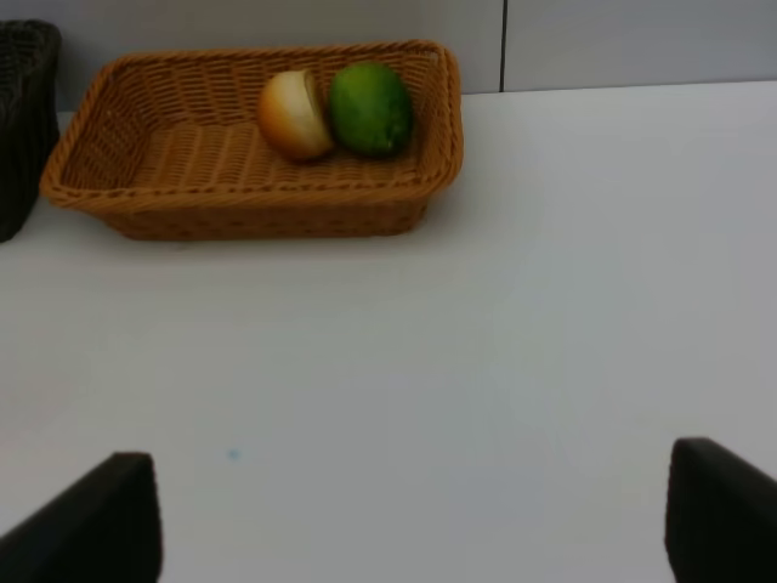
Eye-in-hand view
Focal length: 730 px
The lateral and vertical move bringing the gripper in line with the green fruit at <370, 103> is 0.014m to the left and 0.001m up.
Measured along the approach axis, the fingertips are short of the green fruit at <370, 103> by 0.436m.
